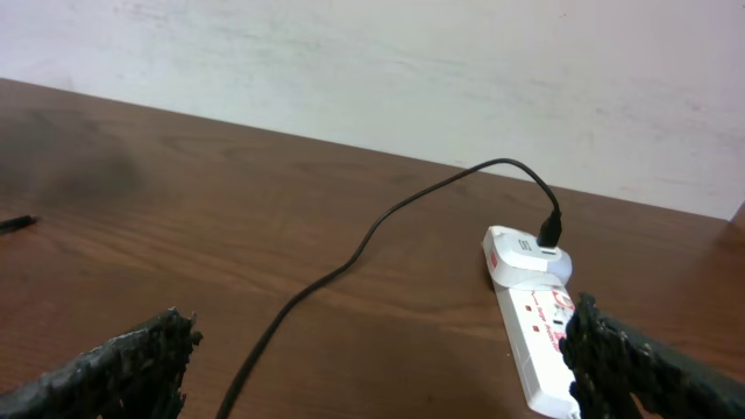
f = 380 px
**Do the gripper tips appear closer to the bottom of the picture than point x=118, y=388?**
No

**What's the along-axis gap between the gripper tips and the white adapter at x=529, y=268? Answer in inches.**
Around 8.1 inches

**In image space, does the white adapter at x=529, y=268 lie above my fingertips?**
Yes

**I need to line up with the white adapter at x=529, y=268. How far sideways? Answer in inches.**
5.4 inches right

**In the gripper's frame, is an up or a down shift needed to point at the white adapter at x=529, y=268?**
Down

